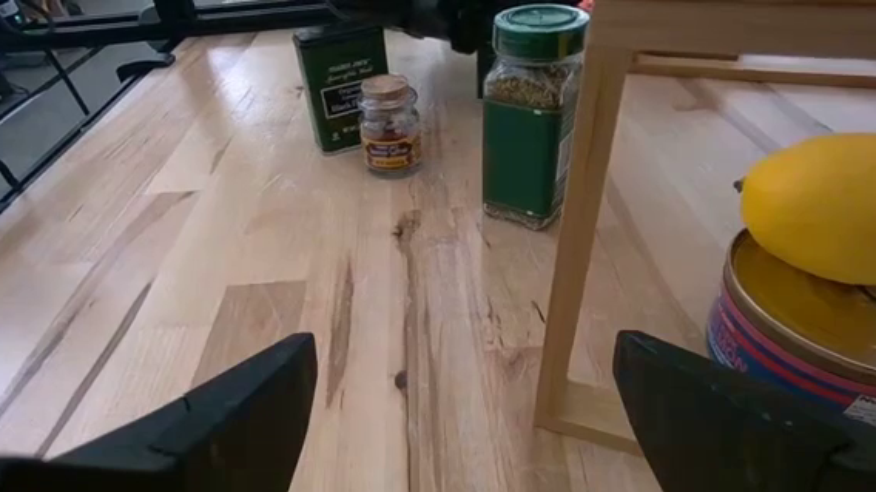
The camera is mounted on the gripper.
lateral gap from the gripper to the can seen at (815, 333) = Right: 4.8 in
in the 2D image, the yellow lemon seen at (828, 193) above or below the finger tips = Above
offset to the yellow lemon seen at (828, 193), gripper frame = Right: 4.9 in / up: 1.0 in / forward: 2.6 in
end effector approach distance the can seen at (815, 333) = 2.1 in
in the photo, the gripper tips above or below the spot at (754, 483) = Above
